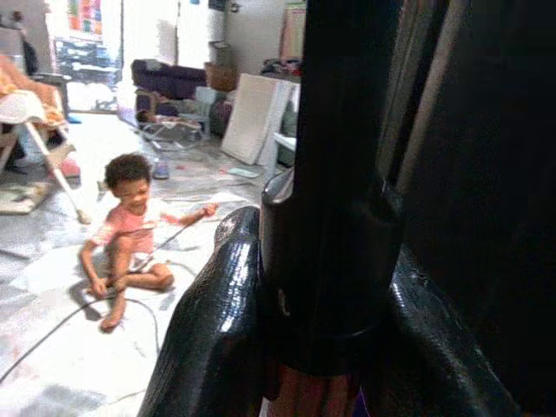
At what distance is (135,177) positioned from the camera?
4.367ft

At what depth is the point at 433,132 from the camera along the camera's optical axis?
0.823 metres

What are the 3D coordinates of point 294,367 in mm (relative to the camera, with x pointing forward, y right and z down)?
(65, 3, 29)

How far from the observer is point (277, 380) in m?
0.068

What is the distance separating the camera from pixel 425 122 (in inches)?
31.93

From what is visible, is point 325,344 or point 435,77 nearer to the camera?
point 325,344

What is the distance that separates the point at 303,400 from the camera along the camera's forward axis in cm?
6.8

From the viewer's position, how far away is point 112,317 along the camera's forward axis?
49.97 inches

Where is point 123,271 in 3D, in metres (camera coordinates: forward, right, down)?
(1.382, -0.618, 0.255)

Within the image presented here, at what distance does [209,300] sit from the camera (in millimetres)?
61

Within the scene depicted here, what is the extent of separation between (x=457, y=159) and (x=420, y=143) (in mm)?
105

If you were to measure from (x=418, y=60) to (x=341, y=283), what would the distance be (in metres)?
0.817

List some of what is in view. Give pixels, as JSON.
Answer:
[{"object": "dark handle", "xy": [330, 218]}]

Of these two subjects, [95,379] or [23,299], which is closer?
[95,379]

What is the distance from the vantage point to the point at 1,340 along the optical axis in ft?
3.680

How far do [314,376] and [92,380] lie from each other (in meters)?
1.231

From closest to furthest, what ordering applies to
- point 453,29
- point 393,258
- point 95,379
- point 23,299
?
point 393,258, point 453,29, point 95,379, point 23,299
